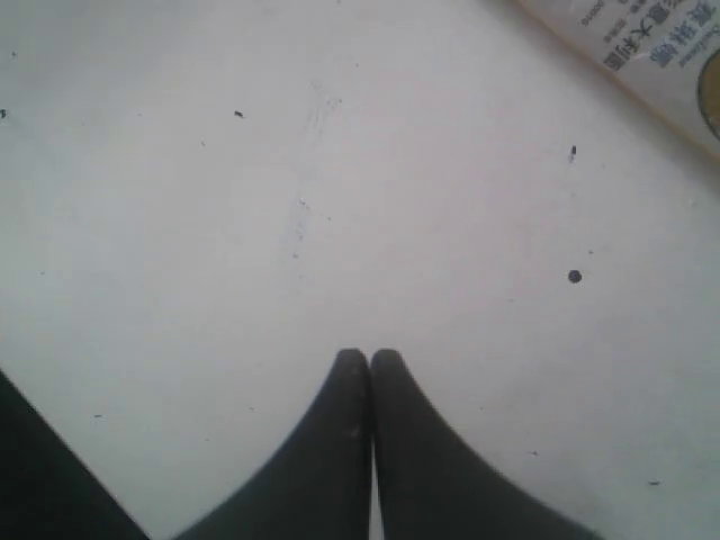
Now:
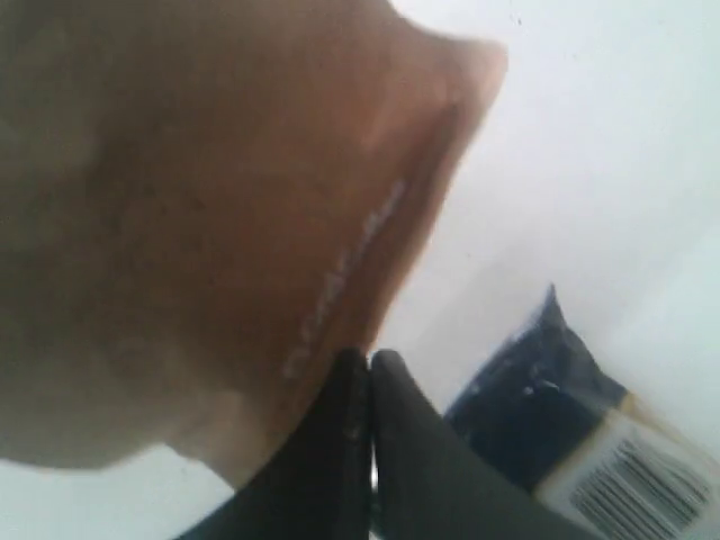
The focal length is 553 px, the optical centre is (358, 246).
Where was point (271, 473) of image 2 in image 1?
on the gripper
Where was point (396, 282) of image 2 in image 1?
out of view
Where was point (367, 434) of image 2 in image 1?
on the gripper
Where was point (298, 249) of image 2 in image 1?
out of view
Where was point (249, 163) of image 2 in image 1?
out of view
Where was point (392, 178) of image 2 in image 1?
out of view
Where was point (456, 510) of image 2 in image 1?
on the gripper
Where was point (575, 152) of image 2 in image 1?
out of view
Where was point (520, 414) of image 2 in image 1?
out of view
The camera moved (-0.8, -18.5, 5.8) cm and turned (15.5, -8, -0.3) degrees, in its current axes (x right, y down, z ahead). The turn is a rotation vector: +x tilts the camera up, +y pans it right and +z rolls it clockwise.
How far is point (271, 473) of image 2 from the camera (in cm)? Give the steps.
Match in image 1: it moves with the camera, so can't triangulate
Estimated depth ≈ 7.5 cm
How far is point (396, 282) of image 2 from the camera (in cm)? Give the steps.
Match in image 1: out of view, so can't triangulate
Estimated depth ≈ 20.1 cm
